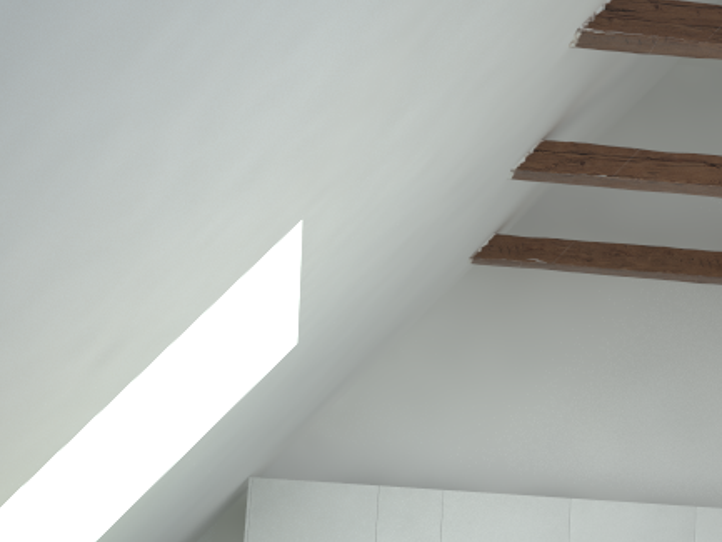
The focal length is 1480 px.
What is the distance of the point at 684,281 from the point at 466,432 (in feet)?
4.33

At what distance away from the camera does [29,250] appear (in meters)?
2.20

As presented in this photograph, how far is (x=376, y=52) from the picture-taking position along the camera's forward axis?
2.89 meters

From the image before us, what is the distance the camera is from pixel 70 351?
2784mm

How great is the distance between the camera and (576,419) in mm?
7387

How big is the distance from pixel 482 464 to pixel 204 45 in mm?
5395

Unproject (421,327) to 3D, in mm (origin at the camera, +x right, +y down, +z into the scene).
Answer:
(304, 288, 7465)

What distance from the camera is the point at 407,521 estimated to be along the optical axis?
22.2 feet

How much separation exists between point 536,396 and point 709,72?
2.01 m

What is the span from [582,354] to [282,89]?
510 centimetres

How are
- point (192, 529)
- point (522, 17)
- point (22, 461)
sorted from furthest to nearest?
point (192, 529), point (522, 17), point (22, 461)

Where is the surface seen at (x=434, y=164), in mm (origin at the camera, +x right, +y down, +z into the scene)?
(216, -311, 4359)

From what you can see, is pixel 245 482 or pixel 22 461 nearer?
pixel 22 461

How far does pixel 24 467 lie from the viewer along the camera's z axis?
3.19m

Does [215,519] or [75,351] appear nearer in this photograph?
[75,351]

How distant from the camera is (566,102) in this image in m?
5.61

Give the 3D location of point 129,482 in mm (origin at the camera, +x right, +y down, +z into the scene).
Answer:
(-742, 680, 4750)

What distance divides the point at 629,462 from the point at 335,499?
1578 mm

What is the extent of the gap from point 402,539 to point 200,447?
2.02 m

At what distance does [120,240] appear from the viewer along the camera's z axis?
2515mm

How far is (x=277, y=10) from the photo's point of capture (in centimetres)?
226

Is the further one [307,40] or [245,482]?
[245,482]

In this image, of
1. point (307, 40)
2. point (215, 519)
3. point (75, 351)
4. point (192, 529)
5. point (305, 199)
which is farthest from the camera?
point (215, 519)
